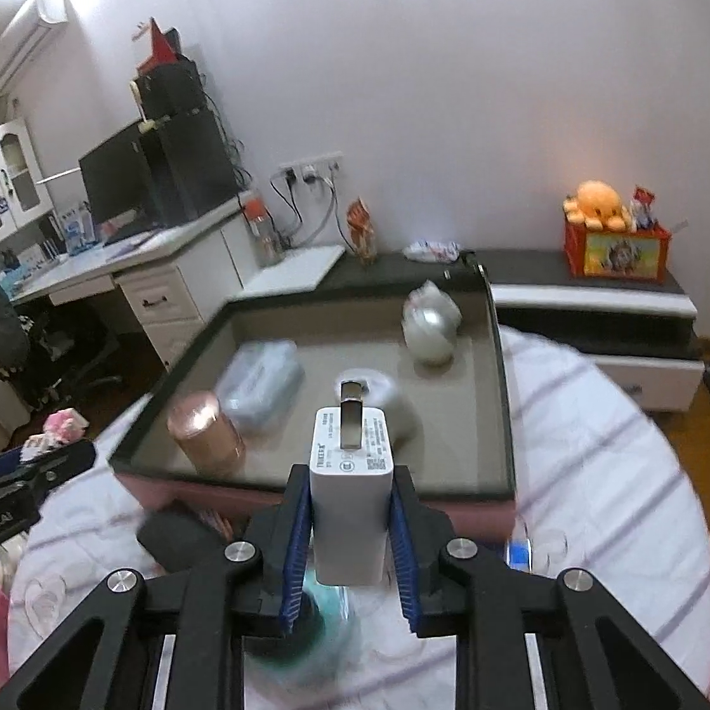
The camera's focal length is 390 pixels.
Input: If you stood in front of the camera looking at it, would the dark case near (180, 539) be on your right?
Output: Yes
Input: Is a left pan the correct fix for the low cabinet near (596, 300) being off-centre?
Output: No
